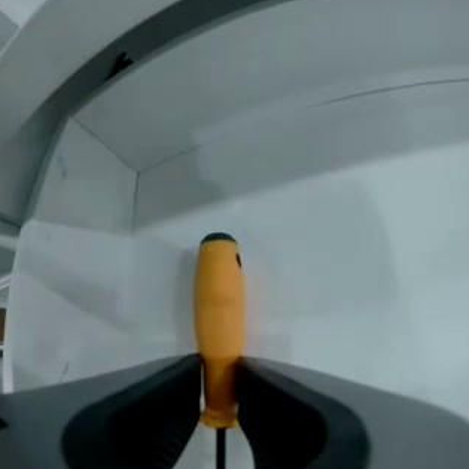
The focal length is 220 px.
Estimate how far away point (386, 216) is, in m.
0.110
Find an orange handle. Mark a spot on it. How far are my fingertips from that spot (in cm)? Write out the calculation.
Where the fingertips would meet: at (212, 358), depth ≈ 10.7 cm
Orange handle: at (221, 289), depth ≈ 11.7 cm
Ahead = object depth - fingertip depth = 11.7 - 10.7 = 1.0 cm
Right of the fingertips ≈ 0.4 cm
Down from the fingertips ≈ -3.3 cm
Distance = √(ahead² + right² + down²) = √(1.0² + 0.4² + (-3.3)²) = 3.5 cm
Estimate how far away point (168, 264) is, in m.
0.157
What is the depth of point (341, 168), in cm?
12.6
